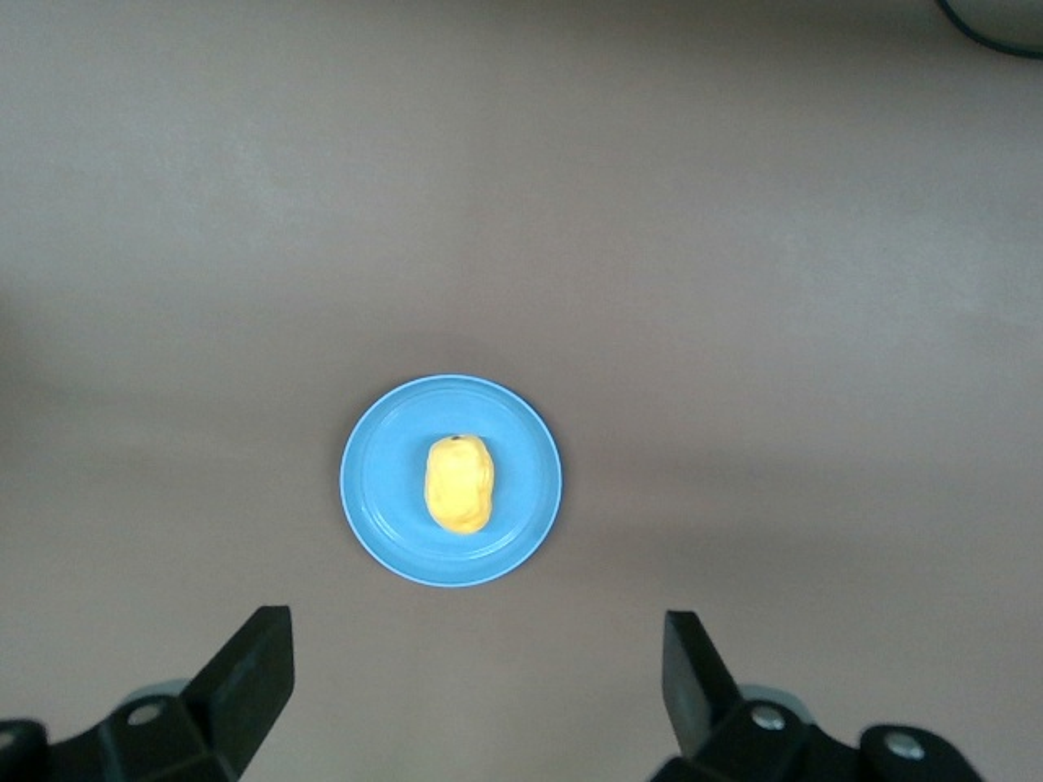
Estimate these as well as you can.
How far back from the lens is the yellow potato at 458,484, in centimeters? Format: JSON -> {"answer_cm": 53.9}
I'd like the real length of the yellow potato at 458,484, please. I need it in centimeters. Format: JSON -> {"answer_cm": 8.8}
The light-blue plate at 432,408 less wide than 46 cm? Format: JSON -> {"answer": true}
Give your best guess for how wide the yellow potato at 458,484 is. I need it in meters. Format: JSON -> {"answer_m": 0.058}
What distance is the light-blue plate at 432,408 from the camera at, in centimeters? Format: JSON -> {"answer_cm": 57.5}
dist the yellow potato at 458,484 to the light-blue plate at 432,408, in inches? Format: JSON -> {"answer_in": 3.1}
